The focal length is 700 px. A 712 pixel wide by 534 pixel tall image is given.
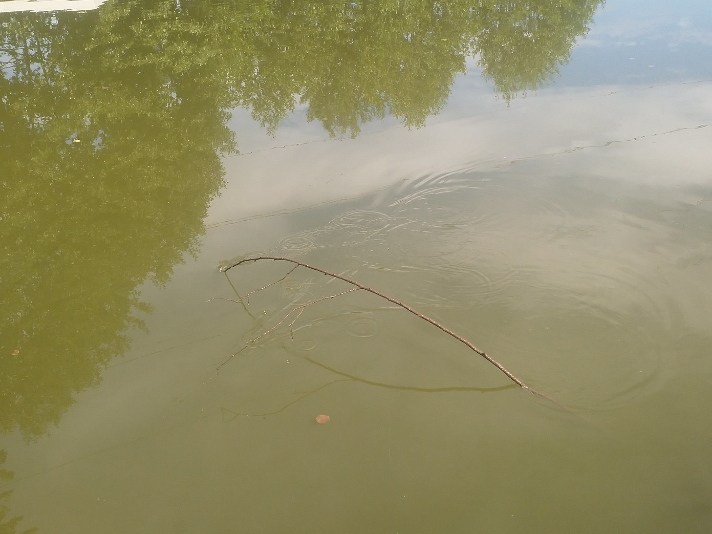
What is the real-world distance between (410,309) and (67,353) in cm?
222

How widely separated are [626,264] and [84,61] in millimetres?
7601

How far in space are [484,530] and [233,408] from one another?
5.13 feet

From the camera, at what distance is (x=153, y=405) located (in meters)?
4.09

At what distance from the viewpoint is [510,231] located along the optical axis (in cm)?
547

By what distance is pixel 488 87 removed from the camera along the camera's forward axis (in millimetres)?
8517

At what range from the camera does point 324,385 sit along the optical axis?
4.16m

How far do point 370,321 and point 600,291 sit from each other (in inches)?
62.8

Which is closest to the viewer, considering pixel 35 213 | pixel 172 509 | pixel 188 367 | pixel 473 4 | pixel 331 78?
pixel 172 509

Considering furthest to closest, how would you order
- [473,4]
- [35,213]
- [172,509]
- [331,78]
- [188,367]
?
1. [473,4]
2. [331,78]
3. [35,213]
4. [188,367]
5. [172,509]

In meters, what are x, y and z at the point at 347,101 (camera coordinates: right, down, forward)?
(-0.10, -1.92, 8.14)

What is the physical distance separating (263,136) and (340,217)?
2094mm

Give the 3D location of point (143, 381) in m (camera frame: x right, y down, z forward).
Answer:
(-1.30, 0.70, 4.27)

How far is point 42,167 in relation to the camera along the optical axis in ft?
22.2

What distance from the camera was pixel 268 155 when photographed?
6964 millimetres

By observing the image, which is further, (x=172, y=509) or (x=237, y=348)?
(x=237, y=348)

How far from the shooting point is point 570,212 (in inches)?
223

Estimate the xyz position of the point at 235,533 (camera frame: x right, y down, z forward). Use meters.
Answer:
(-0.58, 1.27, 3.33)

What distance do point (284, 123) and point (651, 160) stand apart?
380 cm

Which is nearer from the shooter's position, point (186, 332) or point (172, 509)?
point (172, 509)

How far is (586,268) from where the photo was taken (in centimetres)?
499

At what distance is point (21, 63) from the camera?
947 centimetres
